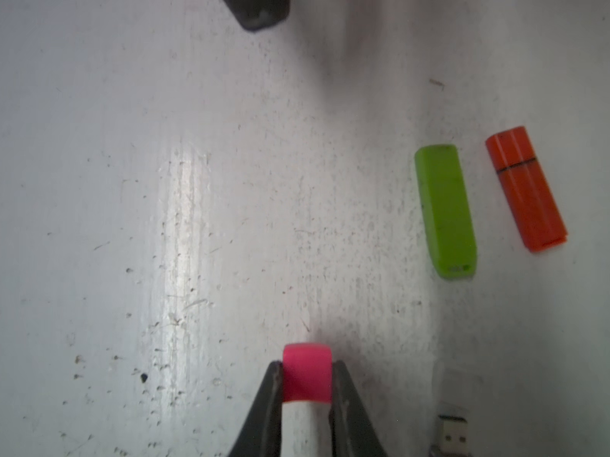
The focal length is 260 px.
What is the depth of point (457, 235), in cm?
11.8
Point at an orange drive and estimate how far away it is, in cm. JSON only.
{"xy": [524, 187], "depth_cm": 12.2}
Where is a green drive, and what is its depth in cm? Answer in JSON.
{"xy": [446, 212], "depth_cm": 11.9}
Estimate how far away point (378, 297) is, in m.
0.12
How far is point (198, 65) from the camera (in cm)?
13.7
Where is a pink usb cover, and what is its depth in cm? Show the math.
Location: (306, 373)
Opposite edges: (283, 373), (332, 373)
Span in pixels = 332 - 283 = 49 px
Actual span ≈ 1.7 cm
Depth = focal length × actual span / span in pixels = 260 × 1.7 / 49 = 9.0 cm
